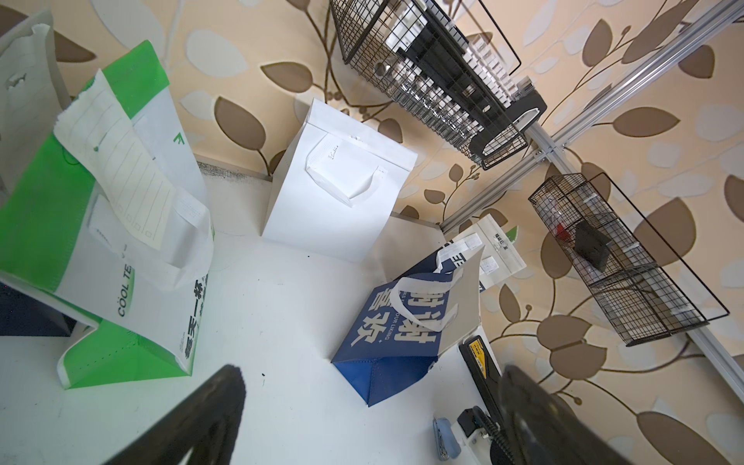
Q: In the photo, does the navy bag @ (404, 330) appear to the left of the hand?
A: No
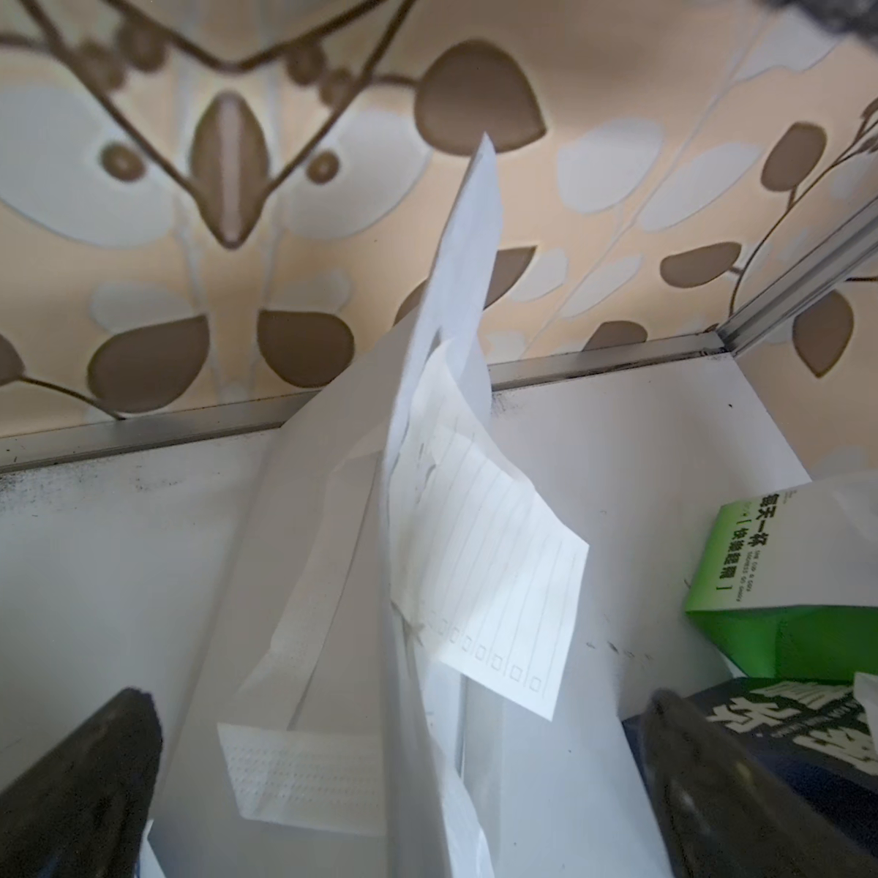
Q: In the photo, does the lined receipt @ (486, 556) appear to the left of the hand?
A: No
